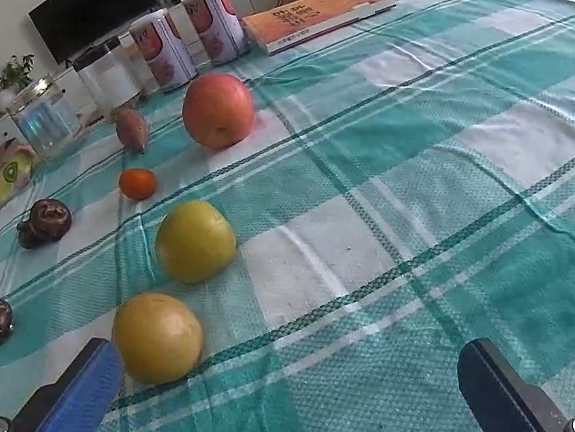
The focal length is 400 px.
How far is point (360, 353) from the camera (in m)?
0.180
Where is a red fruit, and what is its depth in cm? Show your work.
Location: (218, 102)
Edge pixels: (218, 73), (218, 149)
Size in the image = 149 − 73 = 76 px
Physical size ≈ 6.8 cm
Distance = focal length × physical size / size in the image = 400 × 6.8 / 76 = 35.8 cm
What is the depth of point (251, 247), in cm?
25.7
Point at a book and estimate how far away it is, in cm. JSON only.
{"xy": [287, 26], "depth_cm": 51.7}
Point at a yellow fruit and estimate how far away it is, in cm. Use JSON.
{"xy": [157, 335], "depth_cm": 18.4}
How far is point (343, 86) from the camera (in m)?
0.370
